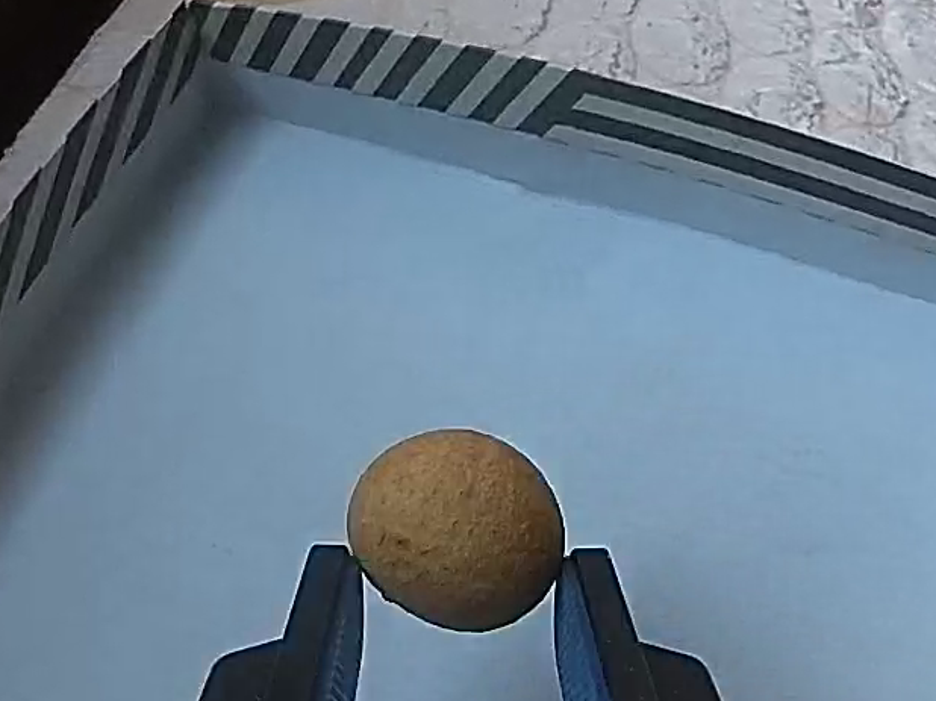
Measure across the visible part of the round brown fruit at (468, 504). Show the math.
Actual size ≈ 2.5 cm
Endpoints: (414, 615), (500, 441)
Size in the image = sqrt((500 - 414)^2 + (615 - 441)^2) = 194 px
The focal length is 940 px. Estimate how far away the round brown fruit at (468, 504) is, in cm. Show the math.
Distance = focal length * actual size / size in the image = 940 * 2.5 / 194 = 12.1 cm
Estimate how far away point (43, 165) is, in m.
0.182
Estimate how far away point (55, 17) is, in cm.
41.9
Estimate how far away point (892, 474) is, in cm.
17.9
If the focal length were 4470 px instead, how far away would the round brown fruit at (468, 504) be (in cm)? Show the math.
Distance = focal length * actual size / size in the image = 4470 * 2.5 / 194 = 57.6 cm
